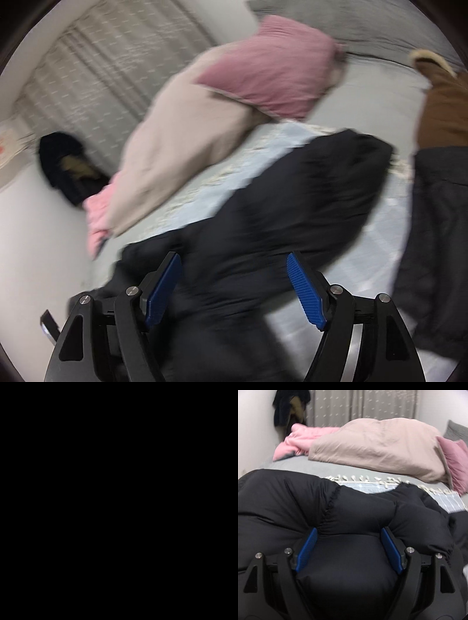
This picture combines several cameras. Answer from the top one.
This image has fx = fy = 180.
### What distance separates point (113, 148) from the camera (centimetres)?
around 173.0 cm

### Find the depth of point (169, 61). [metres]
around 1.483 m

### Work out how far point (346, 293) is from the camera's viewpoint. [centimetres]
around 6.4 cm

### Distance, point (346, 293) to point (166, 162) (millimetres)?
around 612 mm

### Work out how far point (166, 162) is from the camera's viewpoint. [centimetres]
around 57.3 cm

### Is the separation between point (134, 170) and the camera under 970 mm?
yes

